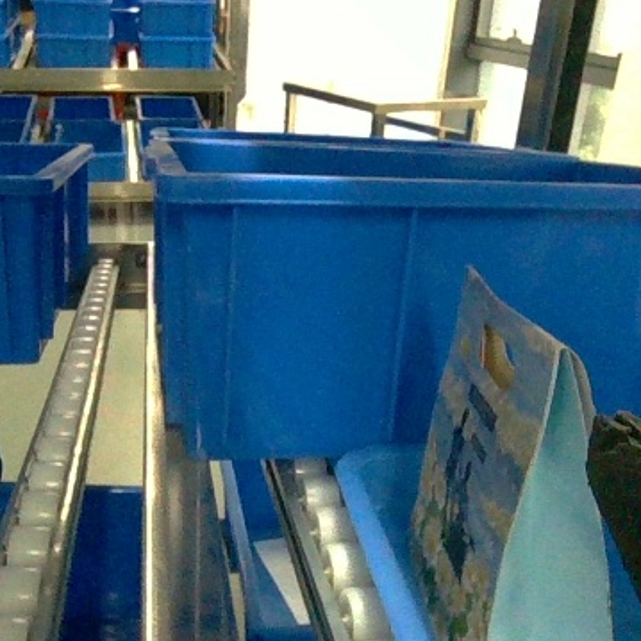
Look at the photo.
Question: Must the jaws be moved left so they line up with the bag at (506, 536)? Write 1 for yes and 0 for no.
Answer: 0

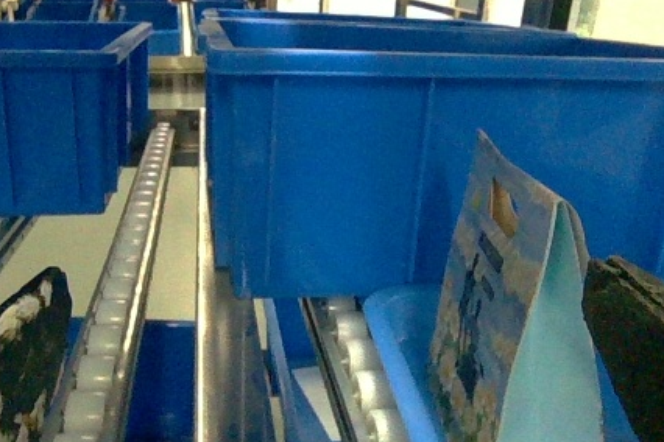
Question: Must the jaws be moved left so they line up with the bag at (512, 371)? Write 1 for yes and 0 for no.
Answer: 0

